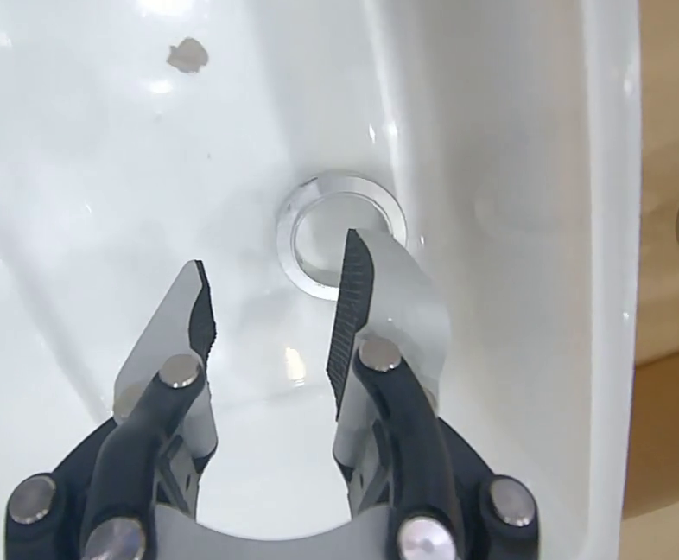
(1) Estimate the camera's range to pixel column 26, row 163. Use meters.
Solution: 0.146 meters
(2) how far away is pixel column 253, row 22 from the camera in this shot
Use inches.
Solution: 5.4 inches
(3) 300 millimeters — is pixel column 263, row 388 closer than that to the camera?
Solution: yes
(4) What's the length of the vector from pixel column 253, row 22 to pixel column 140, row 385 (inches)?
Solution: 4.9 inches
